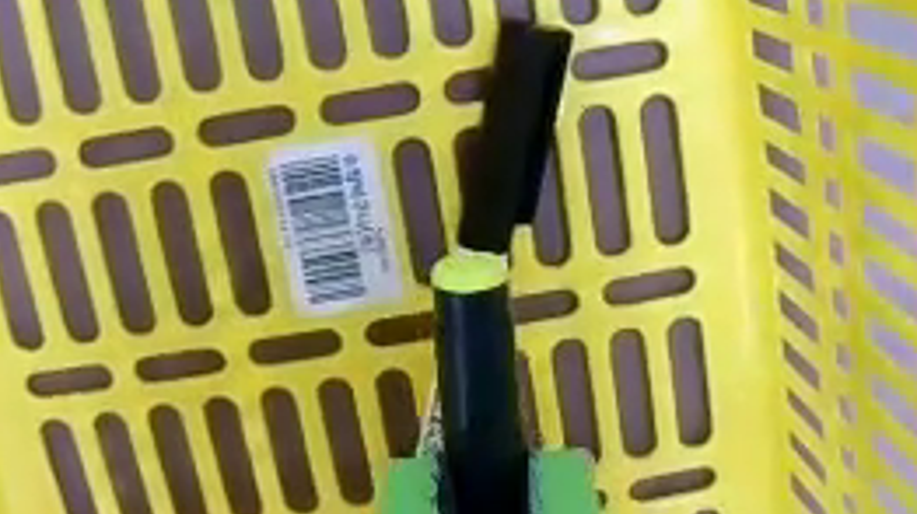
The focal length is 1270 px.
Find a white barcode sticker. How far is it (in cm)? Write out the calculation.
Location: (334, 222)
Opposite edges: (320, 144), (350, 309)
Apparent span = sqrt((350 - 320)^2 + (309 - 144)^2) = 168 px
Actual span: about 3.9 cm
Depth = focal length * actual span / apparent span = 1270 * 3.9 / 168 = 29.5 cm
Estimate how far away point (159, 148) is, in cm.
27.7
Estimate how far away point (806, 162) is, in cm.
24.4
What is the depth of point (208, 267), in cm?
28.4
